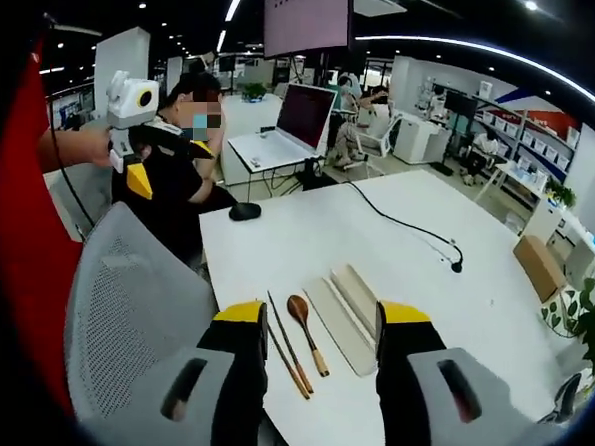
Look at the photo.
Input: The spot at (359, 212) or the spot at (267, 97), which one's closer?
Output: the spot at (359, 212)
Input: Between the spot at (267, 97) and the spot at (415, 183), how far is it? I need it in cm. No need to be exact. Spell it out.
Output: three hundred fifteen centimetres
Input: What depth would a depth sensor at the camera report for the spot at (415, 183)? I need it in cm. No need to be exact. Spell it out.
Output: ninety-one centimetres
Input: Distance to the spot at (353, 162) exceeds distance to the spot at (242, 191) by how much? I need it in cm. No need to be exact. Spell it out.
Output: forty-three centimetres
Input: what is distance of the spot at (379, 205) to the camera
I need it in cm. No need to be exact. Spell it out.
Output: seventy-three centimetres
